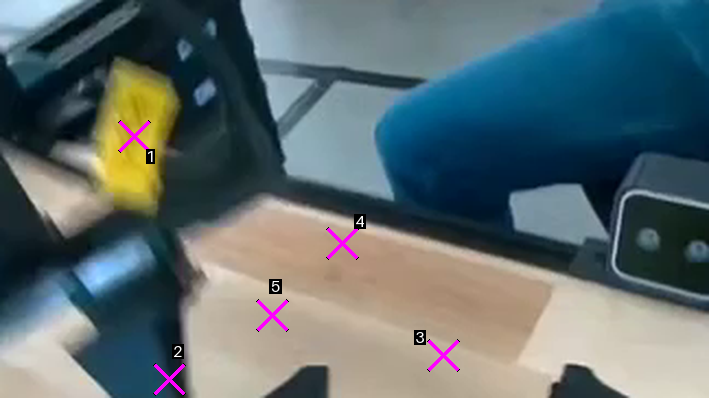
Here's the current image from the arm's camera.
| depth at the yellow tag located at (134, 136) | 16.2 cm |
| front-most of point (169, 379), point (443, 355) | point (169, 379) |
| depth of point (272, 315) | 31.3 cm |
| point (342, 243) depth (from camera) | 34.3 cm |
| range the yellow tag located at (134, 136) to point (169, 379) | 6.2 cm |
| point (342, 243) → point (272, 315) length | 5.2 cm |
